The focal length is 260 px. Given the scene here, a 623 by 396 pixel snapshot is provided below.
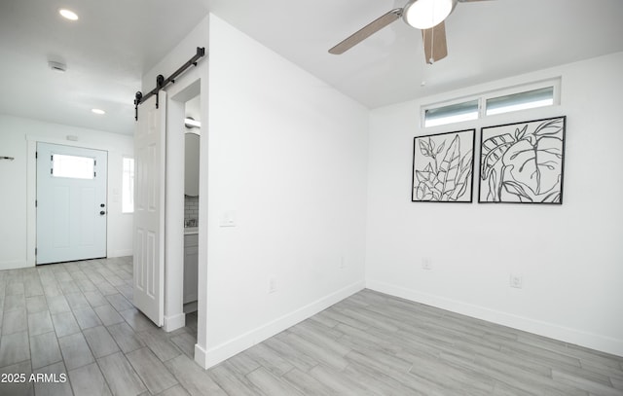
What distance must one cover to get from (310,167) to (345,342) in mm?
1712

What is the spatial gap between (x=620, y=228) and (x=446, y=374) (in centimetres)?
198

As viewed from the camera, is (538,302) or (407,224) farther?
(407,224)

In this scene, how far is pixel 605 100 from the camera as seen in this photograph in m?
2.27

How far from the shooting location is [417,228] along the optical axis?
3.29 m

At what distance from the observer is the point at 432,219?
10.4ft

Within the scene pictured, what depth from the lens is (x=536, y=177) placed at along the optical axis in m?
2.52

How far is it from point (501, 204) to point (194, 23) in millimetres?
3320

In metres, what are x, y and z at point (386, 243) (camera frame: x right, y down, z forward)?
(1.04, 0.63, 3.54)

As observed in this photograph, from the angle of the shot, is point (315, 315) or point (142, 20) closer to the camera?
point (142, 20)

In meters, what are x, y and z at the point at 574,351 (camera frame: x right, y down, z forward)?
(2.27, 1.32, 2.21)

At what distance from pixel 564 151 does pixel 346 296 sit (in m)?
2.73

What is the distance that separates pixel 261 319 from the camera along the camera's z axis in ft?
7.50

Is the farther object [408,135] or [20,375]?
[408,135]

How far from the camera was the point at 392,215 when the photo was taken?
3.50m

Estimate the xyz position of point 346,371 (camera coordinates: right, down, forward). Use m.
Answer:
(0.26, 1.28, 1.90)

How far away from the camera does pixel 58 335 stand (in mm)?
2299

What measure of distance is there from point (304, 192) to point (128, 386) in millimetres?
2002

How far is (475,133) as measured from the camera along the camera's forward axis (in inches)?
113

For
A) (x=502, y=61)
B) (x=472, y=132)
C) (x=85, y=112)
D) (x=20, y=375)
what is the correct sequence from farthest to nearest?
(x=85, y=112), (x=472, y=132), (x=502, y=61), (x=20, y=375)

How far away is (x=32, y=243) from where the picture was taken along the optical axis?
4.41m

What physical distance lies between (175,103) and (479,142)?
3.19 m

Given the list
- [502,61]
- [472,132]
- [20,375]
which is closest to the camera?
[20,375]
